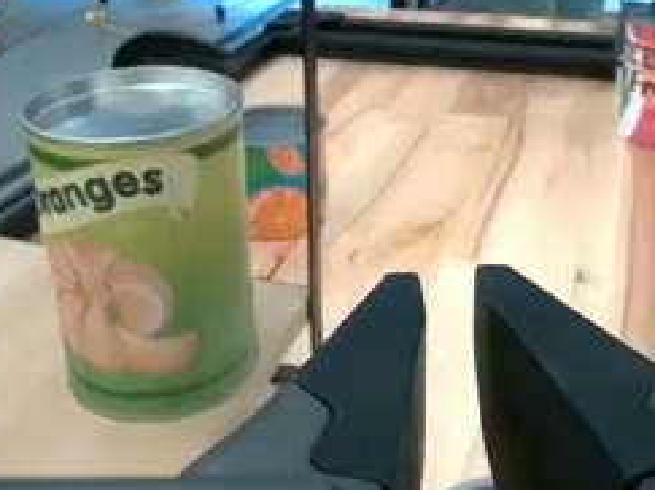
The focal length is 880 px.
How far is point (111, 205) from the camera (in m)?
0.25
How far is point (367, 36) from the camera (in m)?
0.81
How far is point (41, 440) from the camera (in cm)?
27.1
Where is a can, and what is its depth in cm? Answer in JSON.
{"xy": [133, 127], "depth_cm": 26.3}
